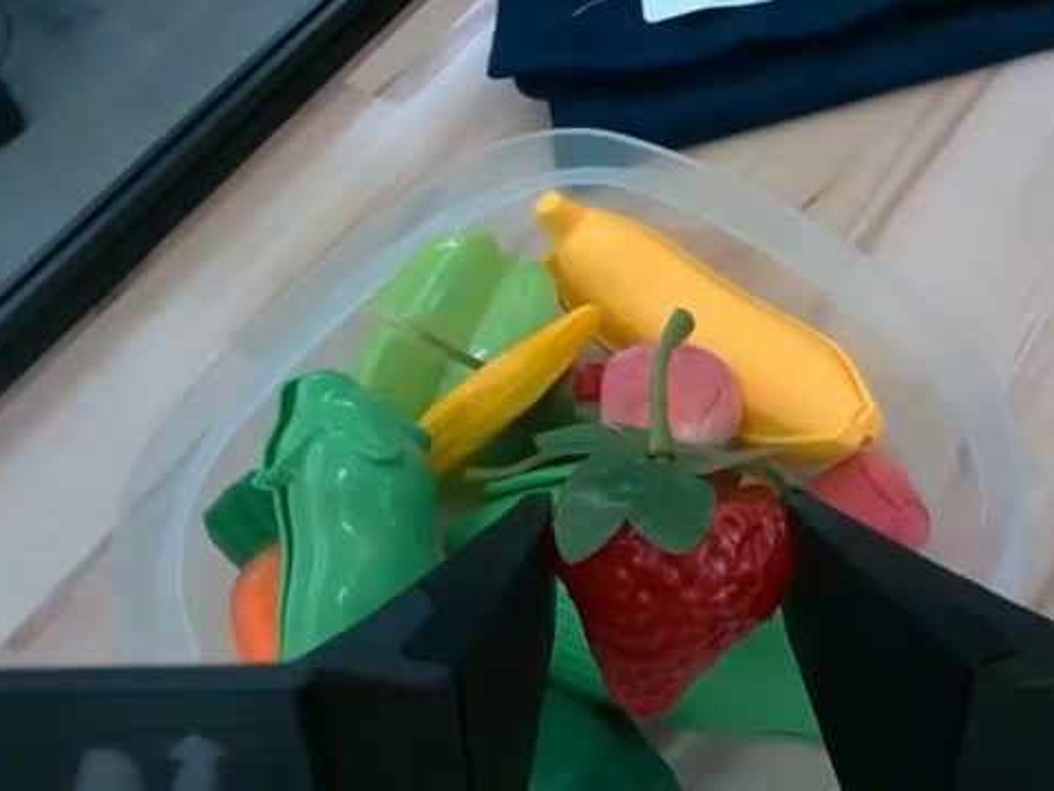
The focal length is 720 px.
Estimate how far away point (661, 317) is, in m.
0.166
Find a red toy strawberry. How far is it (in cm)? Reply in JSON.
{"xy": [670, 535], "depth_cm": 8.9}
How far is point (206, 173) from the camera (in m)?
0.298
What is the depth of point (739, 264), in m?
0.216
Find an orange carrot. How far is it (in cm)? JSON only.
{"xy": [259, 582], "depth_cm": 15.5}
